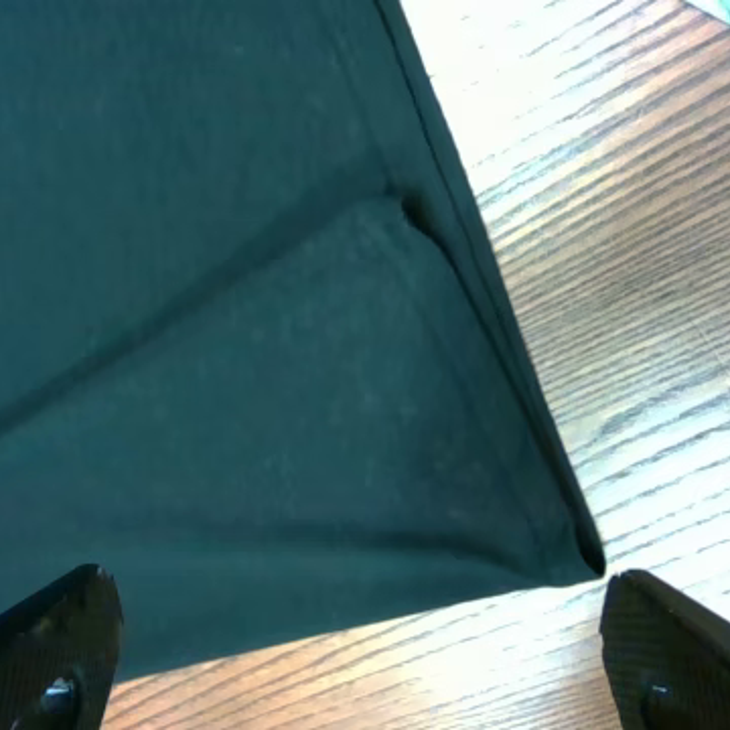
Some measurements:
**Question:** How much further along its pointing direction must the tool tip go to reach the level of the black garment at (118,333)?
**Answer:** The black garment at (118,333) is 18.2 cm ahead.

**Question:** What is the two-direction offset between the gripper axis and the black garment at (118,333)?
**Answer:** Go 10.1 cm left and 3.2 cm down.

